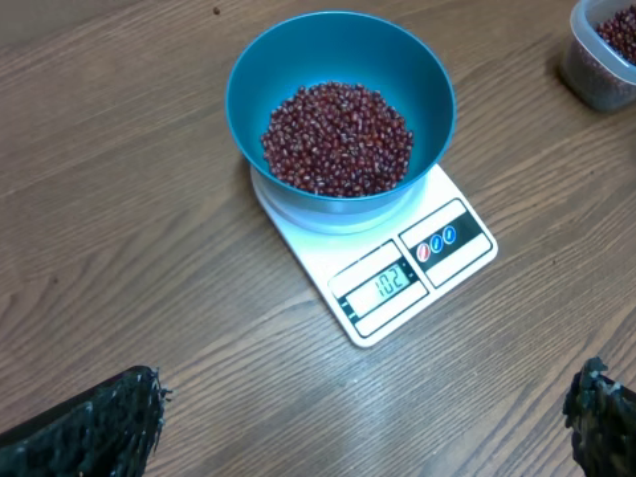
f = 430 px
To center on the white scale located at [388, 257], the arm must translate right.
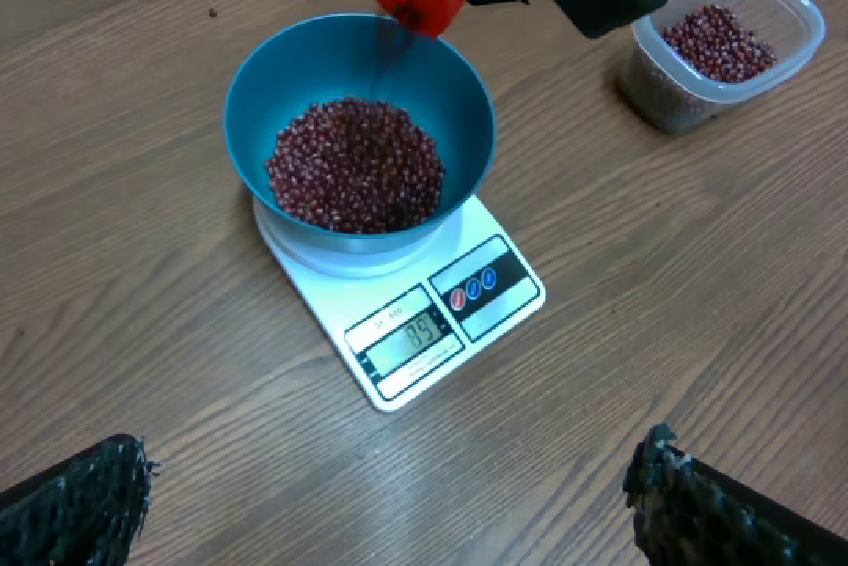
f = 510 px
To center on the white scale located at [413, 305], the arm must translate right.
